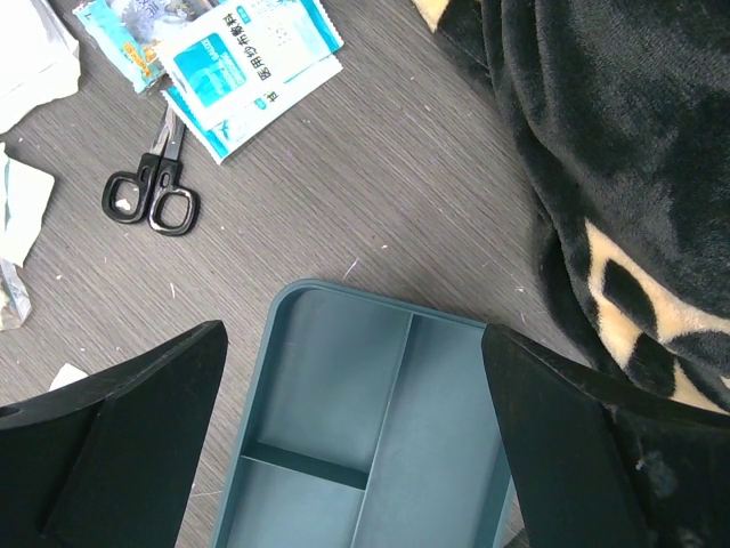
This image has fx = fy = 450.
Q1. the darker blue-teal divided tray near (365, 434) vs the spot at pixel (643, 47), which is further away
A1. the darker blue-teal divided tray near (365, 434)

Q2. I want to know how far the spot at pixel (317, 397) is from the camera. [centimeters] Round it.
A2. 28 centimeters

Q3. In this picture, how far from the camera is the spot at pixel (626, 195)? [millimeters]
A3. 195 millimeters

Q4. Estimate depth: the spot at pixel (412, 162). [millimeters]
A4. 279 millimeters

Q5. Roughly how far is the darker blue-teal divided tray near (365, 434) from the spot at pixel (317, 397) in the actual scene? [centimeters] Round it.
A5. 4 centimeters

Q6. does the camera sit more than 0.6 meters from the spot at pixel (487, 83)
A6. no

